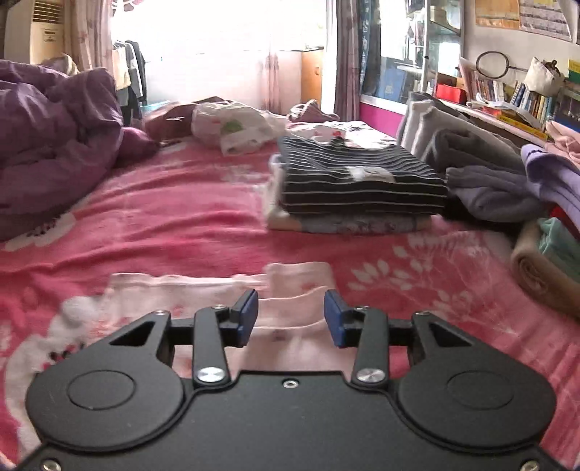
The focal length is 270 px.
If I'm looking through this camera, how far away is the spot at (285, 265)?
0.242 metres
Tell me whether the spot at (143, 66) is closer to the camera than the pink printed garment near (290, 286).
no
Which is further off, the spot at (451, 172) or the spot at (217, 35)?
the spot at (217, 35)
Given the spot at (309, 329) and the spot at (95, 401), return the one closer to the camera.
the spot at (95, 401)
what is distance of the spot at (272, 137) to the camera
0.581 metres
